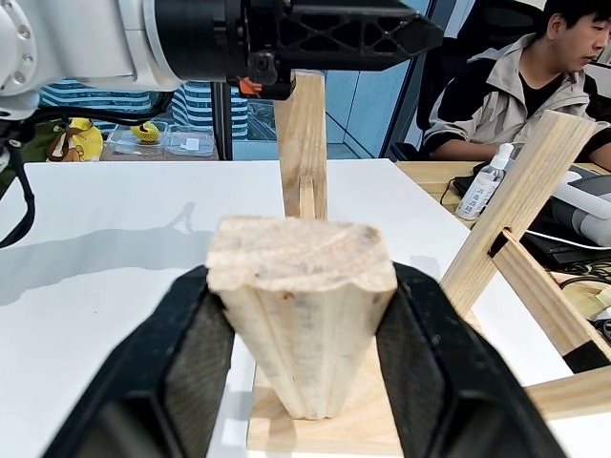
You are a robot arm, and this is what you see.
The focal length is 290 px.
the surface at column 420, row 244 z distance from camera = 17.7 inches
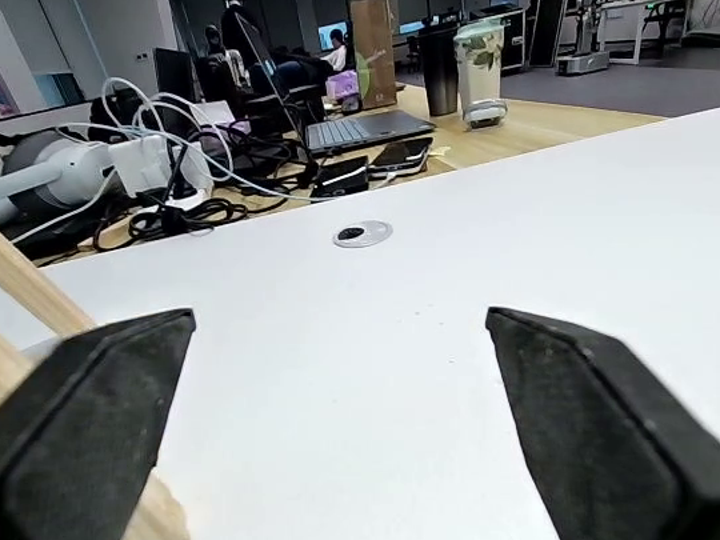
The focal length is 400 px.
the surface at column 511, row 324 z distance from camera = 3.5 inches
